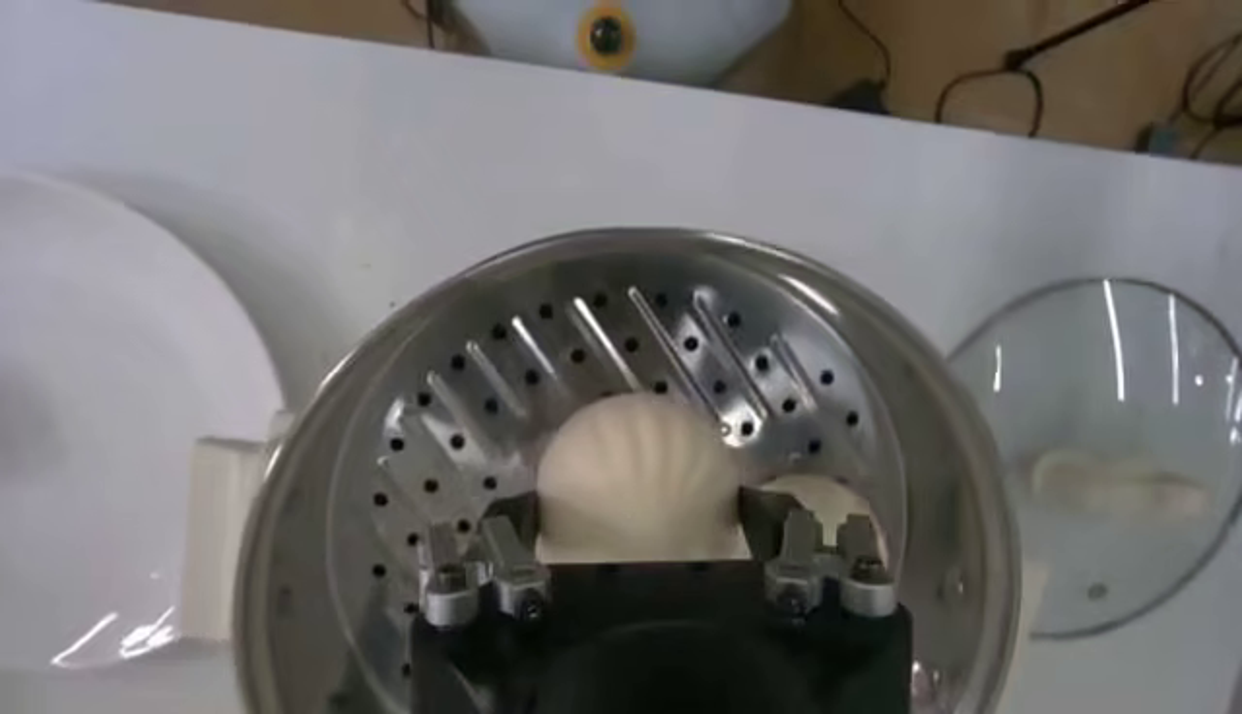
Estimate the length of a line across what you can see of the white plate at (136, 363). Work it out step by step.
Real size ≈ 28.8 cm
Edges: (141, 216), (141, 654)
Size in the image = 654 − 216 = 438 px
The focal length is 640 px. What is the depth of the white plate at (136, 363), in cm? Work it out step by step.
Distance = focal length × real size ÷ size in the image = 640 × 28.8 ÷ 438 = 42.1 cm
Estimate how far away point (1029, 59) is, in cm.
117.1
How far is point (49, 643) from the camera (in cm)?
42.3
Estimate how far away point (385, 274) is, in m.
0.421
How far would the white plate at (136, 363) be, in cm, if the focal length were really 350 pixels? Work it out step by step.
Distance = focal length × real size ÷ size in the image = 350 × 28.8 ÷ 438 = 23.0 cm
